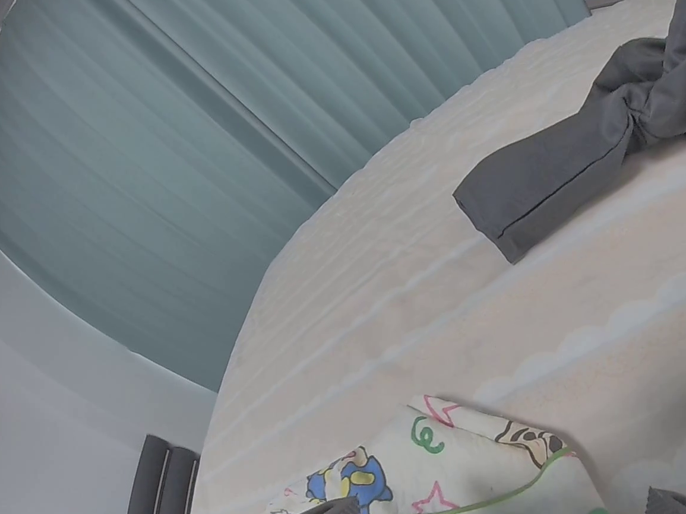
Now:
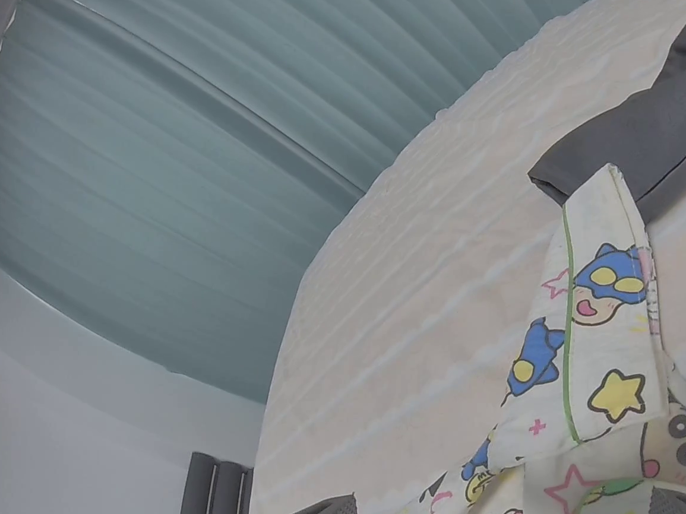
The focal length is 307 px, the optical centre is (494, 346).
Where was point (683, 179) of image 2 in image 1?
[564, 209]
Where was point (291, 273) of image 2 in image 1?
[258, 263]
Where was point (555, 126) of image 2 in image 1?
[494, 150]
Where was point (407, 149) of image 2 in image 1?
[379, 154]
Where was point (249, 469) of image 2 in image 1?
[199, 454]
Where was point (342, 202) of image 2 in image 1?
[314, 199]
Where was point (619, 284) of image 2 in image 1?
moved
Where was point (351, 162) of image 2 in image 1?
[328, 161]
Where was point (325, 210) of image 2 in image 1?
[297, 204]
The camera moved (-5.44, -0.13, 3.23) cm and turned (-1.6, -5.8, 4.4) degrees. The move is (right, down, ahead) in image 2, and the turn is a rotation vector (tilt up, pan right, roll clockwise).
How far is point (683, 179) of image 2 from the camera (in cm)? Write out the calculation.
Match in image 1: (564, 209)
Lens distortion: too large to triangulate
Estimated depth ≈ 15.1 cm
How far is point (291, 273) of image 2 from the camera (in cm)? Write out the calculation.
Match in image 1: (258, 263)
Lens distortion: too large to triangulate
Estimated depth ≈ 128.3 cm
